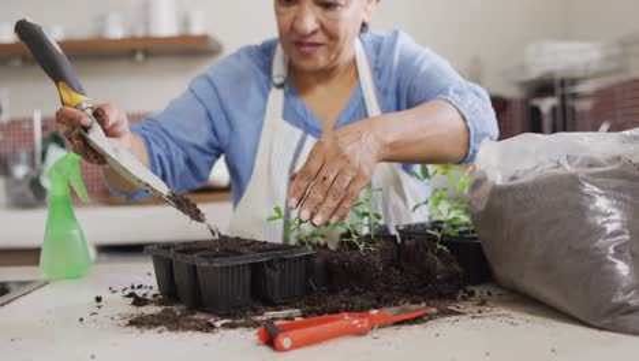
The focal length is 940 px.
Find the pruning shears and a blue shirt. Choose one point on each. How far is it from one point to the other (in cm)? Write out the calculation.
Pruning shears: pixel (335, 326), depth ≈ 93.7 cm
Blue shirt: pixel (247, 93), depth ≈ 148.5 cm
Offset in the image plane ≈ 31.1 cm
Depth offset = 148.5 - 93.7 = 54.8 cm
Straight-line distance = √(offset in the image plane² + depth offset²) = √(31.1² + 54.8²) = 63.0 cm
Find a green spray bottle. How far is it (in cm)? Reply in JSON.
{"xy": [64, 224], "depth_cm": 124.9}
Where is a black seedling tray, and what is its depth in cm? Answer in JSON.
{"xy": [232, 274], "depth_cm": 103.1}
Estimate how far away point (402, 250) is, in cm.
112.2
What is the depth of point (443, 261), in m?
1.106
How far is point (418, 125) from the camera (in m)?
1.249
